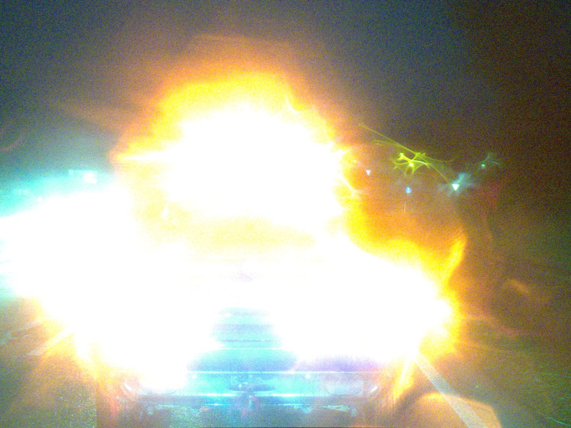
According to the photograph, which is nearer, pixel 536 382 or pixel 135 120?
pixel 135 120

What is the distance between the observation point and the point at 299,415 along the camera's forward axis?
6.35 metres

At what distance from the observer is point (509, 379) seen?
31.2 ft

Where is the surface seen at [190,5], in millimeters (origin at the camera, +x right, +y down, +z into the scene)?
(-497, -1081, 6378)

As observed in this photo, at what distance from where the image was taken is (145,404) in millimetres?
6407

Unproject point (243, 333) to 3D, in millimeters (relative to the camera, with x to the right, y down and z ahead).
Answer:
(-222, 620, 6400)

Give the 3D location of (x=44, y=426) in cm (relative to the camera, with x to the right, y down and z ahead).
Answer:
(-156, 137, 793)

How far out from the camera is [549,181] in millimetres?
38637

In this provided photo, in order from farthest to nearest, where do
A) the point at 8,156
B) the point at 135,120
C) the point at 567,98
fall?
the point at 567,98 > the point at 8,156 > the point at 135,120

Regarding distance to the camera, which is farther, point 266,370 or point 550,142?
point 550,142

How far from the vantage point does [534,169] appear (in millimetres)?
39575

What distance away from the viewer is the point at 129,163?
21.3ft

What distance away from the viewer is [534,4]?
38.8 m

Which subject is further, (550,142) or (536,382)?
(550,142)

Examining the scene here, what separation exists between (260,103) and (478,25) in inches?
1331

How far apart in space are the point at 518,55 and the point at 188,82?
3353 centimetres

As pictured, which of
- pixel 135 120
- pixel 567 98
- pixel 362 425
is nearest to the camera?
pixel 135 120

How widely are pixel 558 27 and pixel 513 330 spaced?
2637 cm

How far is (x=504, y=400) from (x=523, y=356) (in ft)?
5.86

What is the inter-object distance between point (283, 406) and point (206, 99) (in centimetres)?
164

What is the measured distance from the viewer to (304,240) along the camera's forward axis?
641 centimetres

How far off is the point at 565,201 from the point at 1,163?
1678 centimetres

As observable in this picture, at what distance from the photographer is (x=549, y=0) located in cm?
3849
